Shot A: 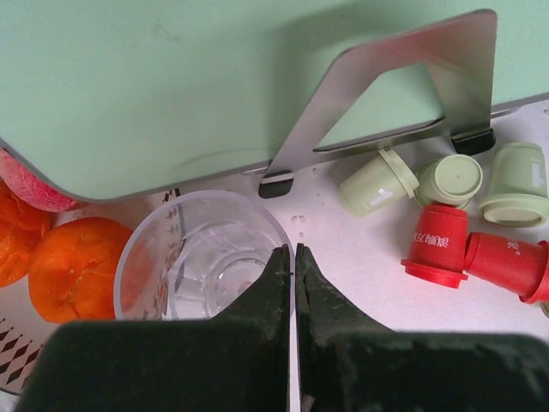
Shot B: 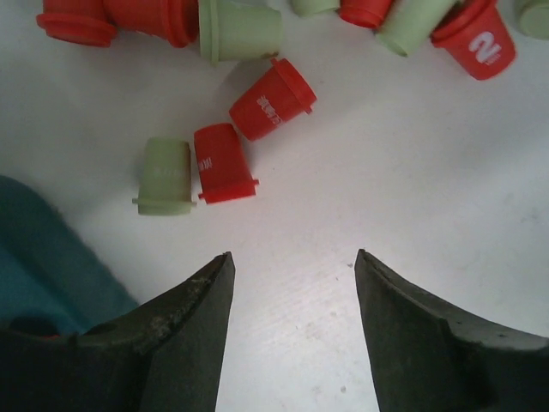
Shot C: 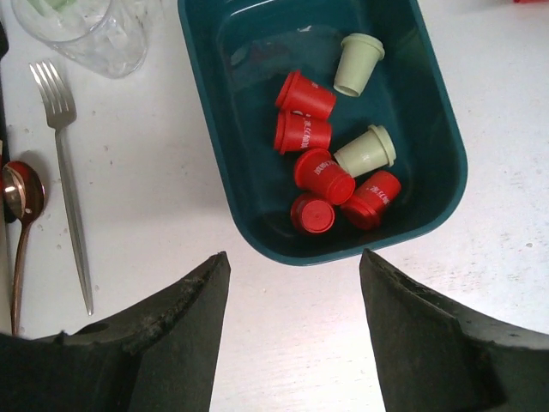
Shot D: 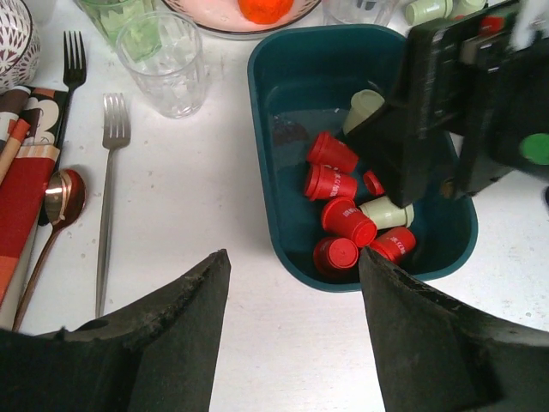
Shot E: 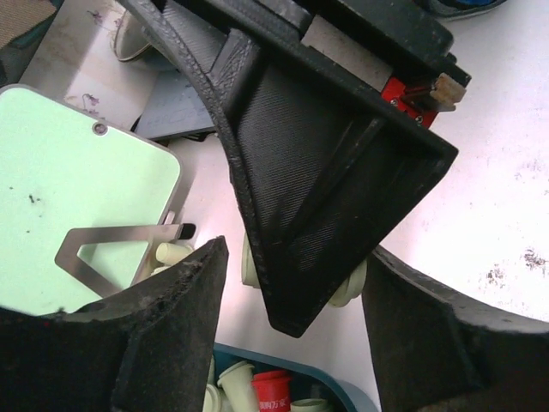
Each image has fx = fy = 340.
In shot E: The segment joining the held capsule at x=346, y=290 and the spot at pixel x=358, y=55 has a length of 7.8 centimetres.
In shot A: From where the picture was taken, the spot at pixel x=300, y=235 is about 22.6 centimetres away.
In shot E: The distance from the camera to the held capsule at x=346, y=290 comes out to 12.2 centimetres.
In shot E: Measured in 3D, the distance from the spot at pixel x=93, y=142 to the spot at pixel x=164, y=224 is 13.9 centimetres.
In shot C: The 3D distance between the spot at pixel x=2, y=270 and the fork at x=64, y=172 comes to 9.8 centimetres.
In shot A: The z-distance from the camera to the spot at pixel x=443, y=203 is 19.0 centimetres.
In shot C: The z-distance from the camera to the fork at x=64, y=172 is 29.5 centimetres.
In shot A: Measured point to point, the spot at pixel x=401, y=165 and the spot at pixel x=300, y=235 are 7.9 centimetres apart.
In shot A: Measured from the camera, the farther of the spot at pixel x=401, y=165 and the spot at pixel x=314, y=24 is the spot at pixel x=401, y=165.
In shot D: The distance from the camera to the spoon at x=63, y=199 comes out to 30.1 centimetres.
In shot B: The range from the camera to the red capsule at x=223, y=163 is 18.4 centimetres.
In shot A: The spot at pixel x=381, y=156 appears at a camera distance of 19.4 centimetres.
